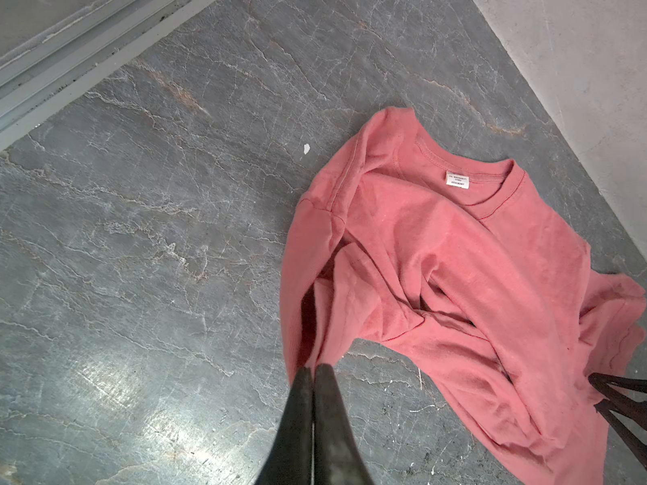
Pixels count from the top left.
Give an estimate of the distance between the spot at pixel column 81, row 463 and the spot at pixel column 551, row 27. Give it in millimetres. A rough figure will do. About 652 millimeters.
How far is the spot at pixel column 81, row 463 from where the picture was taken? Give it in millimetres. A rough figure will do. About 193 millimeters.
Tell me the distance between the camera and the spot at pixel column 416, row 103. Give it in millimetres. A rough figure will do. About 319 millimeters.
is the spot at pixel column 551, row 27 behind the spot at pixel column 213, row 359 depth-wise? Yes.
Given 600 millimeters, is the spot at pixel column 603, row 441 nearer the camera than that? Yes.
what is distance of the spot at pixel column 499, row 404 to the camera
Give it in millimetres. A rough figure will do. About 309 millimeters.
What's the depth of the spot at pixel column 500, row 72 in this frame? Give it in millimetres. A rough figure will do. About 375 millimeters.
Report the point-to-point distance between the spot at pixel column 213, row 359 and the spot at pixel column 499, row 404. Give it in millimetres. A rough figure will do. About 304 millimeters.
